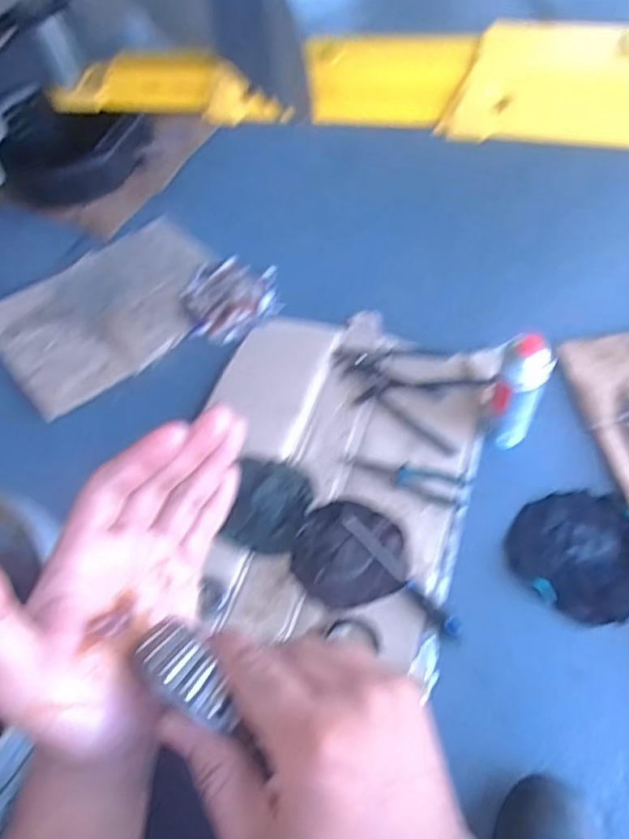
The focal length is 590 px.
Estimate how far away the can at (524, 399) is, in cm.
85.8
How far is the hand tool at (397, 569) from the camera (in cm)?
83.0
